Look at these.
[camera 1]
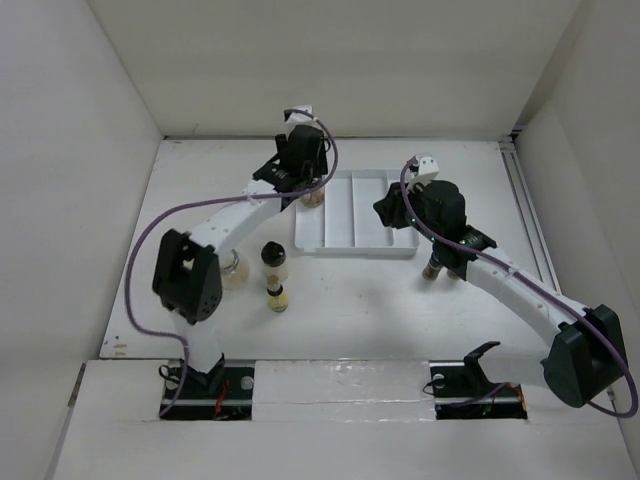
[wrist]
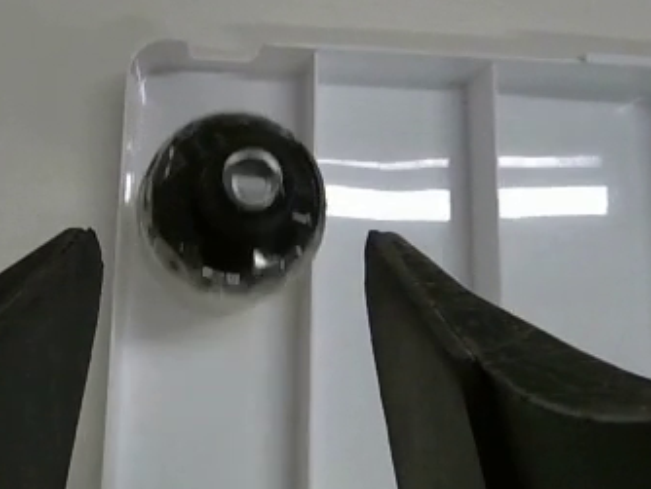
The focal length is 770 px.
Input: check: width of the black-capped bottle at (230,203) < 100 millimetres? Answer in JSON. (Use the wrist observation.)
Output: {"answer": true}
